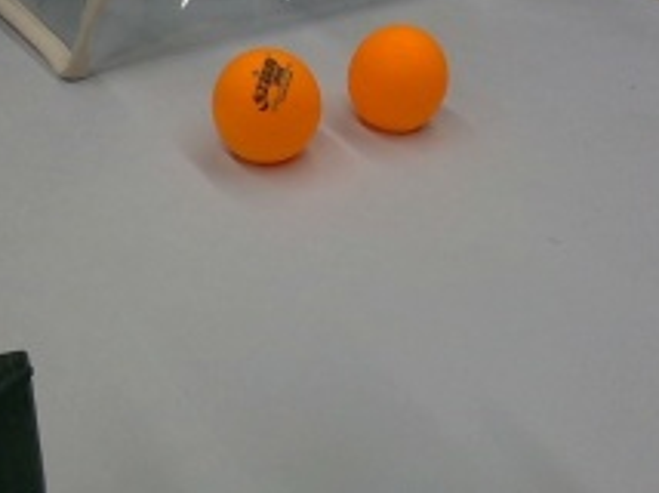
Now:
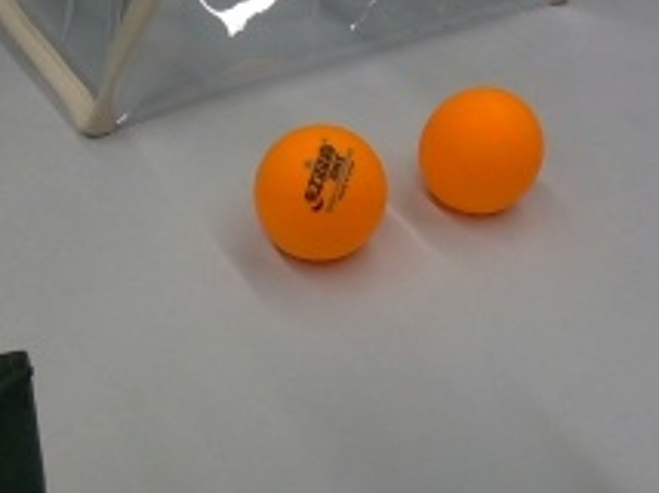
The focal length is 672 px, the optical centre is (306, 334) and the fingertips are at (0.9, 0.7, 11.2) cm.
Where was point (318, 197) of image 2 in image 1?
[264, 99]
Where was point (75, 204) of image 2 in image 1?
[58, 129]
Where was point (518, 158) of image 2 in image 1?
[428, 79]
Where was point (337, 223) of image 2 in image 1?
[280, 123]
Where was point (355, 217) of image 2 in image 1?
[295, 120]
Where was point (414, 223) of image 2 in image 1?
[344, 137]
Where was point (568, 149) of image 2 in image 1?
[471, 86]
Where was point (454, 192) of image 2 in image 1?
[377, 111]
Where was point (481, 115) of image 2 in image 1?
[397, 44]
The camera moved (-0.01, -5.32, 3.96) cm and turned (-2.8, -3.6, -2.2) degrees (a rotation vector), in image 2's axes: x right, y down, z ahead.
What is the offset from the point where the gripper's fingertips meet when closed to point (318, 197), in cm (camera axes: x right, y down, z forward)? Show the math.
Same point in image 1: (264, 99)
Lens distortion: small
Corrected for the turn = (264, 99) rotated by (2.8, 3.6, 2.2) degrees = (316, 61)
Shift in y = 61 - 197 = -136 px
Pixels from centre = 61 - 334 = -273 px
Depth = (focal length * move down - pixels from centre * move ahead) / shift = (672 * (-5.32) - (-273) * 3.96) / (-136) = (-3575.04 - (-1081.08)) / (-136) = -2493.96 / (-136) = 18.3 cm
Right of the camera = (x - centre x) * depth / focal length = (318 - 306) * 18.3 / 672 = 0.3 cm
Down from the camera = (y - centre y) * depth / focal length = (197 - 334) * 18.3 / 672 = -3.7 cm
Offset = (right, down, depth) - fingertips = (0.3, -3.7, 18.3) - (0.9, 0.7, 11.2) = (-0.6, -4.4, 7.1) cm
Would the fingertips close on that exact spot? no
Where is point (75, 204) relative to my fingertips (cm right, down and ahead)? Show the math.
Same point in image 1: (58, 129)
Lens distortion: small
Corrected for the turn = (58, 129) rotated by (2.8, 3.6, 2.2) degrees = (110, 89)
Shift in y = 89 - 204 = -115 px
Pixels from centre = 89 - 334 = -245 px
Depth = (focal length * move down - pixels from centre * move ahead) / shift = (672 * (-5.32) - (-245) * 3.96) / (-115) = (-3575.04 - (-970.2)) / (-115) = -2604.84 / (-115) = 22.7 cm
Right of the camera = (x - centre x) * depth / focal length = (75 - 306) * 22.7 / 672 = -7.8 cm
Down from the camera = (y - centre y) * depth / focal length = (204 - 334) * 22.7 / 672 = -4.4 cm
Offset = (right, down, depth) - fingertips = (-7.8, -4.4, 22.7) - (0.9, 0.7, 11.2) = (-8.7, -5.1, 11.5) cm
Would the fingertips close on that exact spot? no
